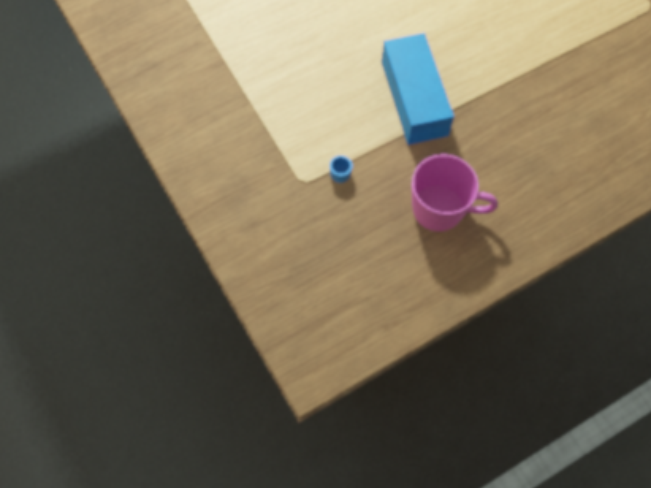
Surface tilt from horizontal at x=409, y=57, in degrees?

0°

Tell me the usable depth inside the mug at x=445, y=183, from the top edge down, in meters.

0.074 m

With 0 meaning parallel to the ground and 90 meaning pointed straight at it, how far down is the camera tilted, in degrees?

68°

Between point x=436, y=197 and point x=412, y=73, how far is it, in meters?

0.180 m

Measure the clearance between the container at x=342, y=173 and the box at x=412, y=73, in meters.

0.091 m

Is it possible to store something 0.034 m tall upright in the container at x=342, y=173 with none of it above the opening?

no

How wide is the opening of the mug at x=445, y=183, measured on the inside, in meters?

0.083 m

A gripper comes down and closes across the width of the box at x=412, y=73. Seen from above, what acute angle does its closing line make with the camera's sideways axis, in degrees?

16°

